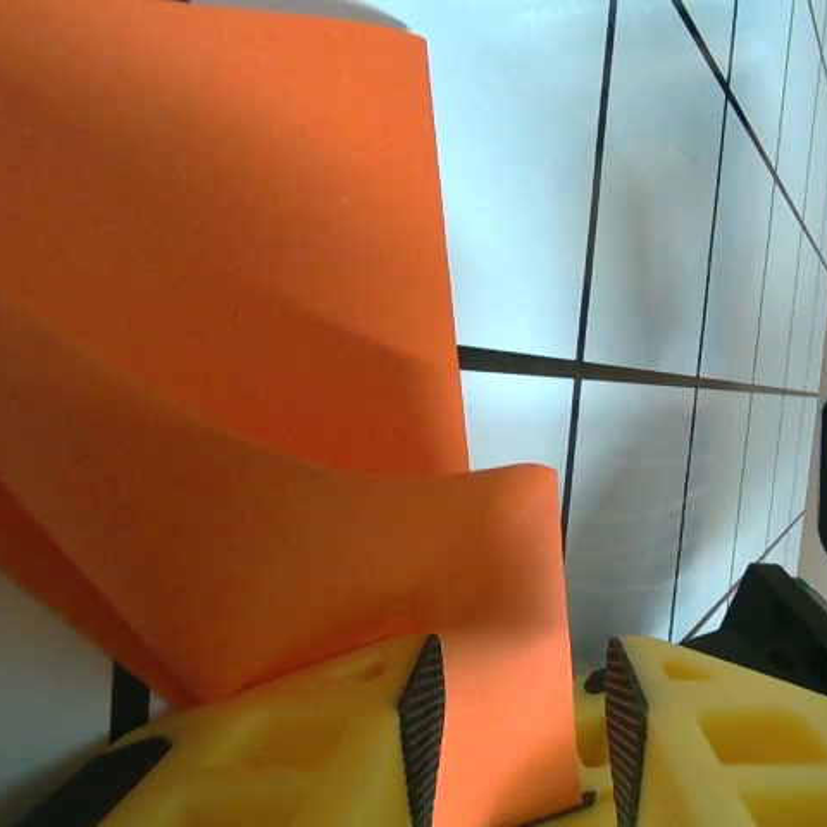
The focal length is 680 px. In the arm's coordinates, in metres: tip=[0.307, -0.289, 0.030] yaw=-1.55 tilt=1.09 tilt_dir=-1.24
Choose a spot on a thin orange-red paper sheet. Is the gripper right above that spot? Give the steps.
Thin orange-red paper sheet: at (216, 460)
Spot straight below the gripper: (484, 653)
Offset right in the picture ≈ -0.031 m
Offset up in the picture ≈ 0.034 m
Picture right, in the arm's axes = (cos(yaw), sin(yaw)) = (cos(-1.55), sin(-1.55)) = (0.021, -1.000)
Picture up, in the arm's axes = (-sin(yaw), cos(yaw)) = (1.000, 0.021)
Move = offset right × picture right + offset up × picture up = -0.031 × (0.021, -1.000) + 0.034 × (1.000, 0.021) = (0.033, 0.032) m
New position = tip + move = (0.307, -0.289) + (0.033, 0.032) = (0.340, -0.257) m
Length of the move = √(0.033² + 0.032²) = 0.046 m
Lined up (within 0.02 m)? 0.046 ≥ 0.02, so no
